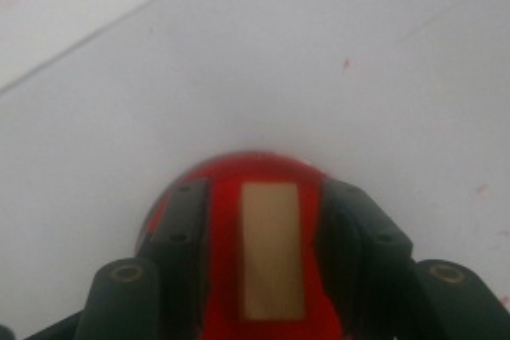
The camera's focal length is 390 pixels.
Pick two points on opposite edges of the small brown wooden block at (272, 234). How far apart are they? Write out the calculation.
Actual size ≈ 3.6 cm
Endpoints: (272, 183), (272, 319)
Size in the image = 319 - 183 = 136 px
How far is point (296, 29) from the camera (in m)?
0.17
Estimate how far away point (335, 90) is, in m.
0.16
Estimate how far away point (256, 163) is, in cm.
13.2
